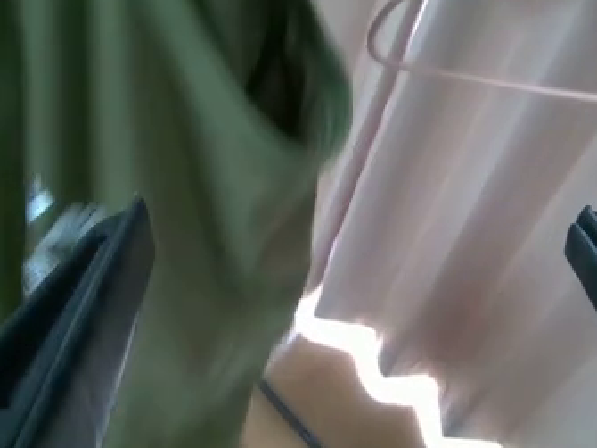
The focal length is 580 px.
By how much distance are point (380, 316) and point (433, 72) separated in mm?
510

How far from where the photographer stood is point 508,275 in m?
0.843

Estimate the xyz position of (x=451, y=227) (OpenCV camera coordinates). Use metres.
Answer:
(0.241, 0.006, 0.892)

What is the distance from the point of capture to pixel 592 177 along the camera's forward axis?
2.273 ft

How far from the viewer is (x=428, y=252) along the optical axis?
3.118 feet

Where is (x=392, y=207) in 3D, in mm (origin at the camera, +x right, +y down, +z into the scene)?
(162, -26, 971)

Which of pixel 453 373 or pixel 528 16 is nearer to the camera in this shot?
pixel 528 16

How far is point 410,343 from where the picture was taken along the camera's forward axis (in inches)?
42.49

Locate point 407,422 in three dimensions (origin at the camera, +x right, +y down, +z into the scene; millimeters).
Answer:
(216, 389, 1104)

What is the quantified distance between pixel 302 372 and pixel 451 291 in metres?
0.366

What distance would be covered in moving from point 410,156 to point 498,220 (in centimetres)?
16.8

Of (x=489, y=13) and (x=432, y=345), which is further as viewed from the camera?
(x=432, y=345)

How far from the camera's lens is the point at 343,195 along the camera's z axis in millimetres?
1050

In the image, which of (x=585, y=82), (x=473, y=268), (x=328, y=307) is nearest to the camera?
(x=585, y=82)

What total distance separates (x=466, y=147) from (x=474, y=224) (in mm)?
119

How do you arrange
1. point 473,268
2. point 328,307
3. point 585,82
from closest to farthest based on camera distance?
point 585,82 < point 473,268 < point 328,307

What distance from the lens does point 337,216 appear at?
1089 mm

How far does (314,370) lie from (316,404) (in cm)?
7.2

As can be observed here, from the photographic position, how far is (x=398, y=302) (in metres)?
1.058

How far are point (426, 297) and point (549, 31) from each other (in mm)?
486

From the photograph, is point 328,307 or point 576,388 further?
point 328,307

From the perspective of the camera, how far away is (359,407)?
1.110 metres

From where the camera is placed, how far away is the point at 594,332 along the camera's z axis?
2.543ft
